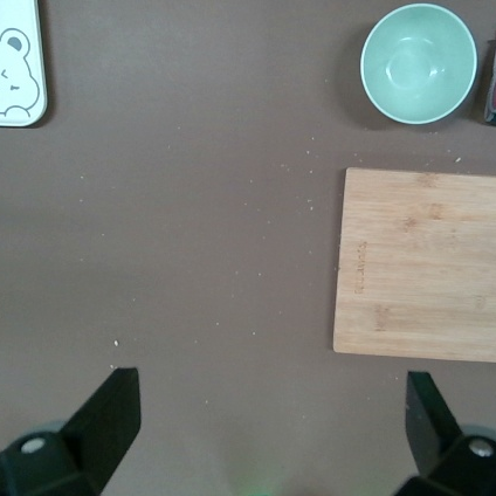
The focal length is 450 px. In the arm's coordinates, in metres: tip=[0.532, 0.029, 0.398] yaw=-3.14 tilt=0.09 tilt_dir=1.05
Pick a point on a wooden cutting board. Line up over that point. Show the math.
Wooden cutting board: pixel (438, 250)
Going straight down, the gripper lands at: (309, 203)
Offset right in the image ~ 0.156 m
Offset up in the image ~ -0.058 m
Image right, in the arm's axes = (cos(yaw), sin(yaw)) = (cos(-3.14), sin(-3.14)) = (-1.000, -0.002)
Image up, in the arm's axes = (-sin(yaw), cos(yaw)) = (0.002, -1.000)
Move = offset right * image right + offset up * image up = 0.156 * (-1.000, -0.002) + (-0.058) * (0.002, -1.000) = (-0.156, 0.058) m
Goal = tip + move = (0.532, 0.029) + (-0.156, 0.058) = (0.376, 0.087) m
Length of the move = sqrt((-0.156)**2 + 0.058**2) = 0.166 m
Lined up before moving (within 0.02 m)? 0.166 >= 0.02, so no
